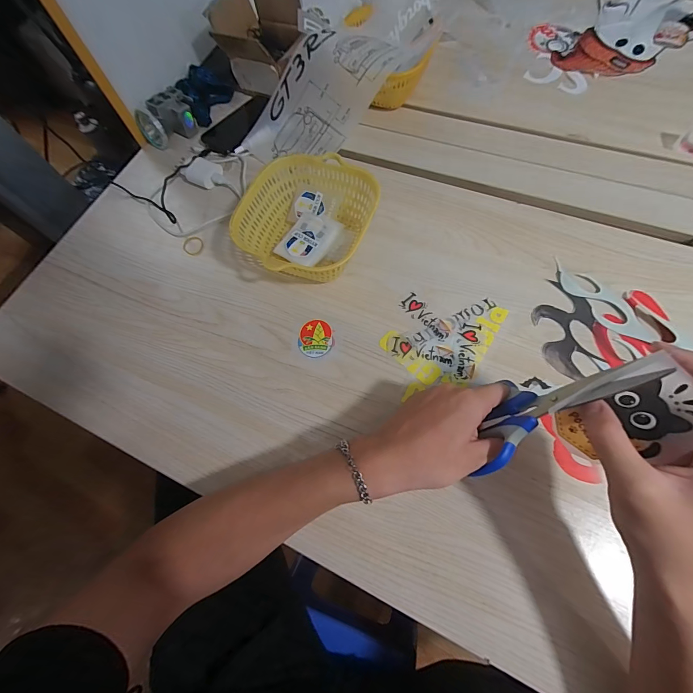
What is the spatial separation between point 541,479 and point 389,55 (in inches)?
24.81

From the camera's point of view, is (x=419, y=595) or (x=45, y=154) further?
(x=45, y=154)

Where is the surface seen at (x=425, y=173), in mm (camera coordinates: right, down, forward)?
(122, -267, 527)

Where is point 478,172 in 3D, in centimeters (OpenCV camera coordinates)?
(20.1, -26.6, 52.0)

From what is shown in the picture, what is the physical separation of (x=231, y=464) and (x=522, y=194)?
535 millimetres

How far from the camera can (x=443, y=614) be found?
318 mm

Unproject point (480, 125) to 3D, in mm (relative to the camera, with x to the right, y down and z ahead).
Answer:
(218, -360, 554)

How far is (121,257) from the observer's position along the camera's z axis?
2.018ft

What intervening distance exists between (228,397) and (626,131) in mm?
700

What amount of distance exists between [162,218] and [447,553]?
0.605 meters

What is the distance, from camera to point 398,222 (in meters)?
0.484

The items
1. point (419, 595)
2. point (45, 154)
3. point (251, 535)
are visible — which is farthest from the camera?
point (45, 154)

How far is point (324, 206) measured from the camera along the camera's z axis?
479 mm

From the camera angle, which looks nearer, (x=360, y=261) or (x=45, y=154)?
(x=360, y=261)

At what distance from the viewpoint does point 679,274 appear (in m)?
0.428

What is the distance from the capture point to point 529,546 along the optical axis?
1.107 feet

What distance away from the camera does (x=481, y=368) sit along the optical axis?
1.308 ft

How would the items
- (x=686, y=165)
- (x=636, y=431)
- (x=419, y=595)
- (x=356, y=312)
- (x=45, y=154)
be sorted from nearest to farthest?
(x=636, y=431) < (x=419, y=595) < (x=356, y=312) < (x=686, y=165) < (x=45, y=154)

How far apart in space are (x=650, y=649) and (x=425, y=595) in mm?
165

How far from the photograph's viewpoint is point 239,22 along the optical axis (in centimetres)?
61.2

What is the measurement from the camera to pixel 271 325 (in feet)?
1.449

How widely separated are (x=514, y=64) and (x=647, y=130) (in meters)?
0.252

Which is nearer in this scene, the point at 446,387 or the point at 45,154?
the point at 446,387
